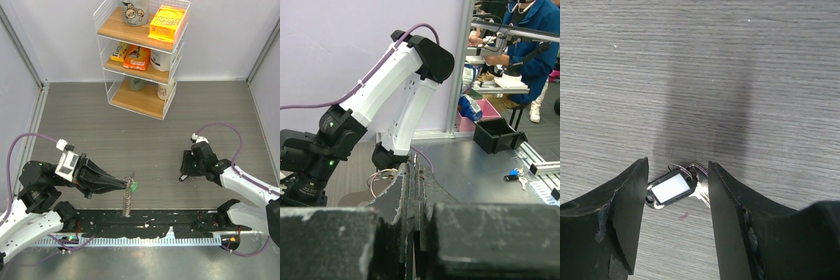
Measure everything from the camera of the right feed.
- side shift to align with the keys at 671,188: 0.4cm to the left
